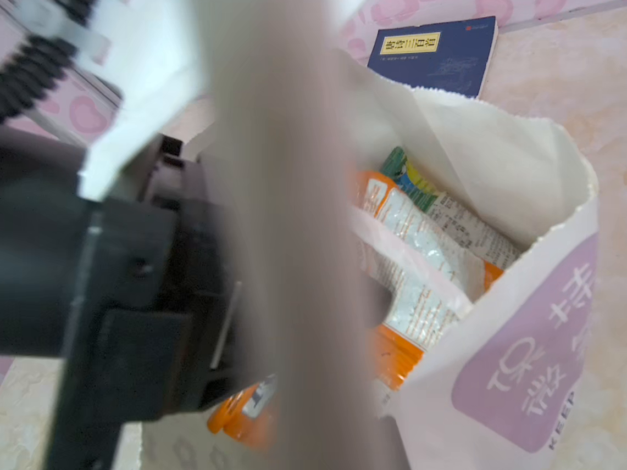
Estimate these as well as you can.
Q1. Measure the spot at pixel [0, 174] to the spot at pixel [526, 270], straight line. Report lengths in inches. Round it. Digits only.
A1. 5

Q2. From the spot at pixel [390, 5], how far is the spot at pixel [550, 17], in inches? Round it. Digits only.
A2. 9

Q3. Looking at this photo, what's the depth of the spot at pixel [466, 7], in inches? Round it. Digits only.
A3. 20

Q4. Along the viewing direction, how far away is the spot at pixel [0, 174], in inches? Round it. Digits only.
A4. 4

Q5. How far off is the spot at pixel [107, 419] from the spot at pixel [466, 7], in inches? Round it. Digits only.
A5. 24

